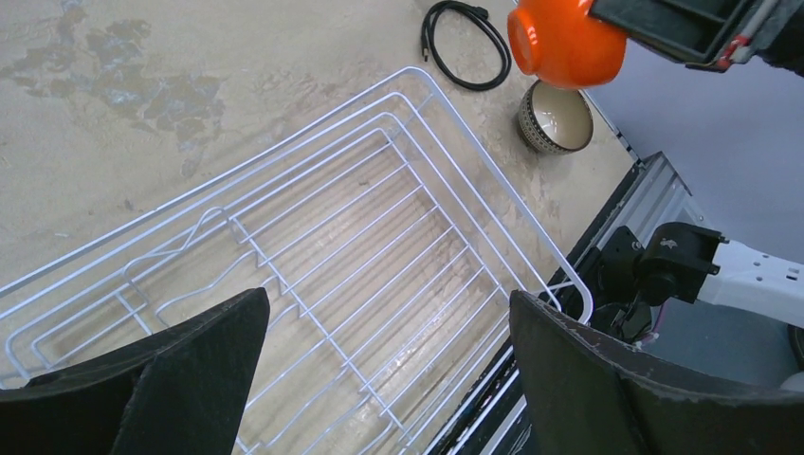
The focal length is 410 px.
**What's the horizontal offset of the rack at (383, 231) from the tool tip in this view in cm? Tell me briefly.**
I'd say 2.0 cm left.

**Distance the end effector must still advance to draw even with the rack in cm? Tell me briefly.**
Roughly 22.9 cm ahead of the tips.

